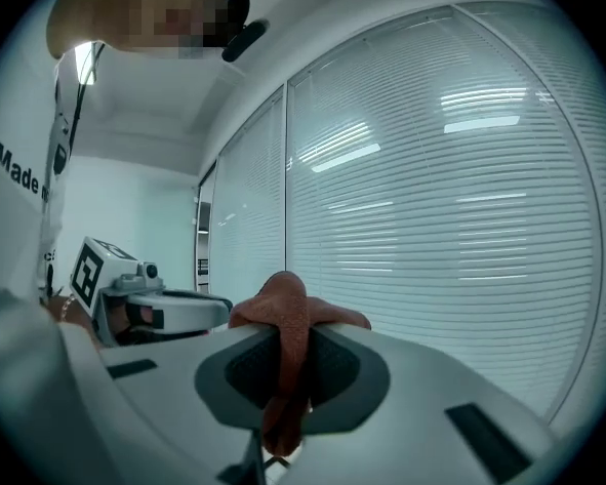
### Depth reading at pixel (x=394, y=195)?
39.9 cm

### Pixel (x=164, y=233) and pixel (x=355, y=152): distance?
222.3 cm

### Depth reading at pixel (x=213, y=201)?
129.5 cm

### Guess how far pixel (x=164, y=233) is from the lens.
155.7 cm

### Work out how far pixel (x=355, y=152) is from the camera's viewpoint.
47.4 cm

### From the camera, how far is pixel (x=233, y=136)?
111.3 cm

